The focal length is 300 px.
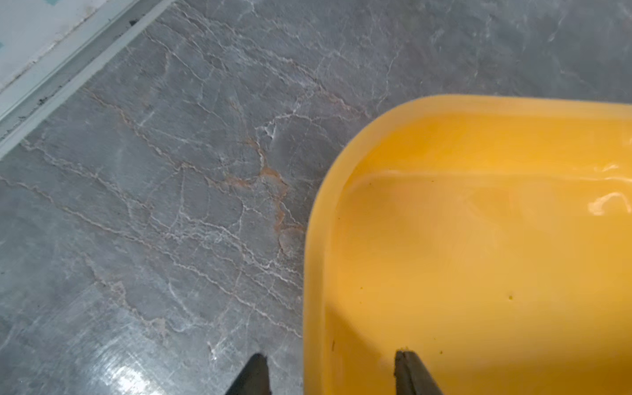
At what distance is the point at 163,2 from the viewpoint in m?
0.146

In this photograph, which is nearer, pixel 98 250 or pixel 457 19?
pixel 98 250

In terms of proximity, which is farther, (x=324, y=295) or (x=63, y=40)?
(x=63, y=40)

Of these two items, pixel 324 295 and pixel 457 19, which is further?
pixel 457 19

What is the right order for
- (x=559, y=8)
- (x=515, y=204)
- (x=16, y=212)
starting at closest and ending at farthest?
(x=16, y=212) → (x=515, y=204) → (x=559, y=8)

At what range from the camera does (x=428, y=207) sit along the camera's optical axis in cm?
15.0

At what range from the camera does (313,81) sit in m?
0.155

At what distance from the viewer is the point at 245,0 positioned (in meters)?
0.152

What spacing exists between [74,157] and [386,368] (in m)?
0.172

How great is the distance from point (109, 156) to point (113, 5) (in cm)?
10.5

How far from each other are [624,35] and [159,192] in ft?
0.959

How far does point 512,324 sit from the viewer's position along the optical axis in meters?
0.152

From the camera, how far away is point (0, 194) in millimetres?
133

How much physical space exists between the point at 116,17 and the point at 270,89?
11.4 cm

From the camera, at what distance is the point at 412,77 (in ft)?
0.535

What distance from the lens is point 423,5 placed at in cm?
16.6

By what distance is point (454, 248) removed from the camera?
0.150 metres

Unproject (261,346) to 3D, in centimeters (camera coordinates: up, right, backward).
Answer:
(-6.8, -2.6, -14.5)

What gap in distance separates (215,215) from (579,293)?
200mm

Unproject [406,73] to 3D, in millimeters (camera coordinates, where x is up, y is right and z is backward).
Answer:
(63, 50, -163)

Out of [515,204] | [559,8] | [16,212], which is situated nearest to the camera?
[16,212]

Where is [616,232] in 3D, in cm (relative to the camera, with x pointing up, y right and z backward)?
(-1.9, 17.2, -16.2)

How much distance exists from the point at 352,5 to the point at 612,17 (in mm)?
173
